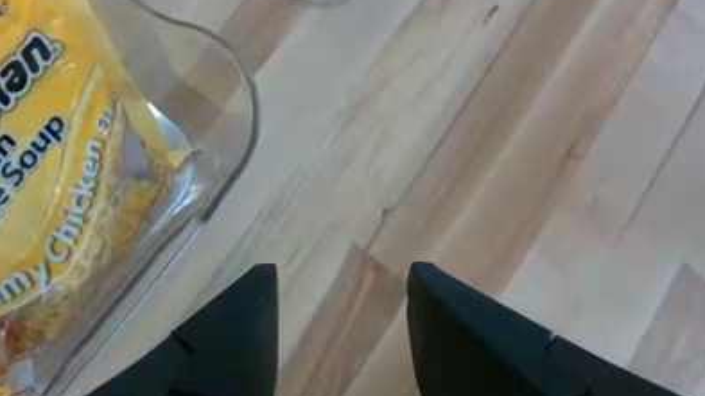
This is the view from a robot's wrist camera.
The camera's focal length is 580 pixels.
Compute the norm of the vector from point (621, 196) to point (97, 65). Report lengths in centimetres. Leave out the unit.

29.7

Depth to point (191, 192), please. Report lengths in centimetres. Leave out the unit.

27.2

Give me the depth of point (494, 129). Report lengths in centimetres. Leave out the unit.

33.4

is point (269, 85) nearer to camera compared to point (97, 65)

no

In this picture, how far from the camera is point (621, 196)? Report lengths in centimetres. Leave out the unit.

35.7

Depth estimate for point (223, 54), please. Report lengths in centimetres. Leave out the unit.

28.6

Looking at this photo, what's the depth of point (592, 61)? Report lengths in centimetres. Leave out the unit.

36.2

